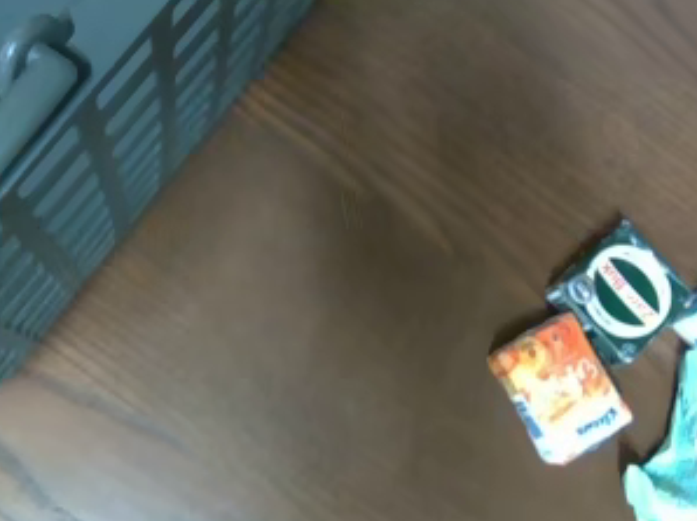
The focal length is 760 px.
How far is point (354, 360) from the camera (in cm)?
44.6
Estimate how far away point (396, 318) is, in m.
0.45
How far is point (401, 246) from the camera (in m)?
0.46
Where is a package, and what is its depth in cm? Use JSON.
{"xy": [550, 372], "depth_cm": 43.0}
